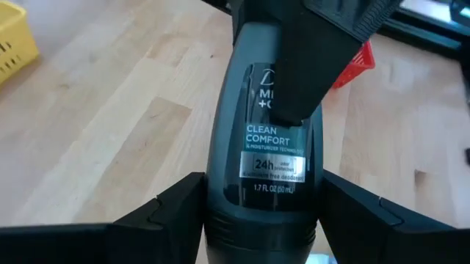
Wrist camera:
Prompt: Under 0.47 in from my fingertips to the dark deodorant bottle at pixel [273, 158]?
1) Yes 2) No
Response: 2

